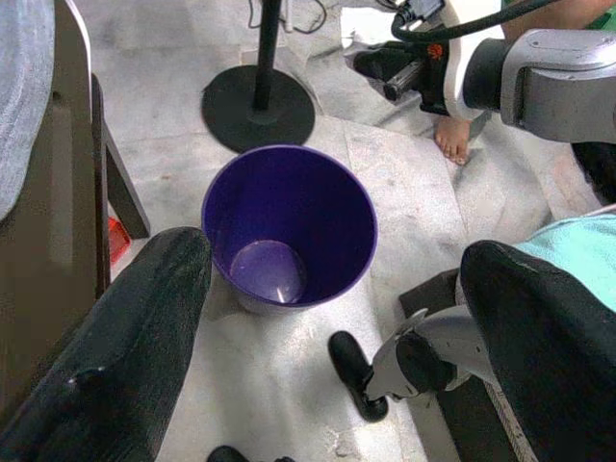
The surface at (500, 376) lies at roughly 9 cm from the camera.
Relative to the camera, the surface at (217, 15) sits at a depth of 107 cm.
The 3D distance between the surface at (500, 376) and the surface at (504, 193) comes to 113 cm.
